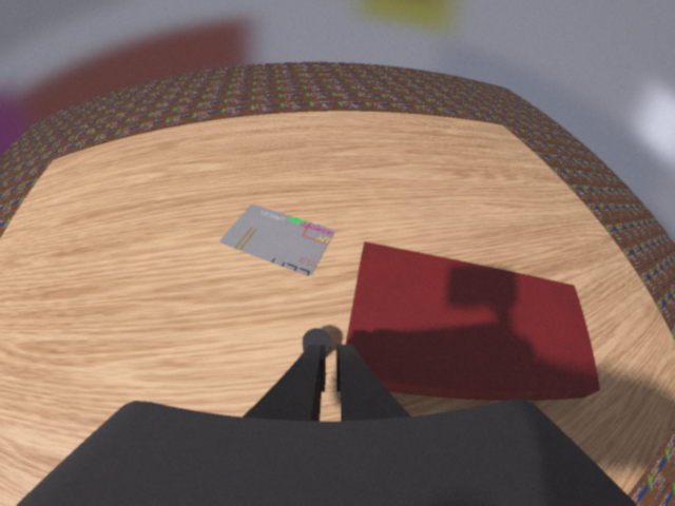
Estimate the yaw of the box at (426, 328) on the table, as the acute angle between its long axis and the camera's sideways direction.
~10°
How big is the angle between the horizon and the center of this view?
~49°
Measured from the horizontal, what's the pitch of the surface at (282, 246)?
~0°
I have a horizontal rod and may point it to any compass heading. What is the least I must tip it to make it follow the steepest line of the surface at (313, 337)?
~0°
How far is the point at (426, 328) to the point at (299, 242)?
~12.3cm
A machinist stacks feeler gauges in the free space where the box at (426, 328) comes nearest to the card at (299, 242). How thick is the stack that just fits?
~2.9cm
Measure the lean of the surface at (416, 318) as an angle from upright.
~90°
